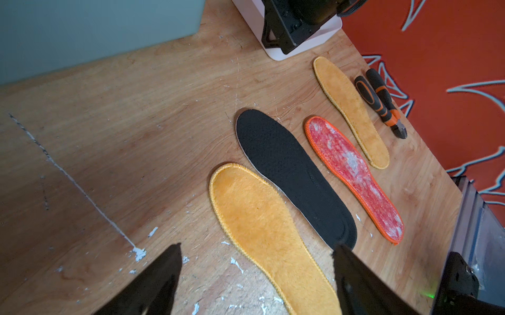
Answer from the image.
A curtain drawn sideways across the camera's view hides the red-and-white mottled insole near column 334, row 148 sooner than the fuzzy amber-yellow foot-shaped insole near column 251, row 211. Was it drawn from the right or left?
right

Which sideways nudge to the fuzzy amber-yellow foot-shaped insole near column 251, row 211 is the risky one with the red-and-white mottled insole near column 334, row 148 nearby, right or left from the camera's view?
right

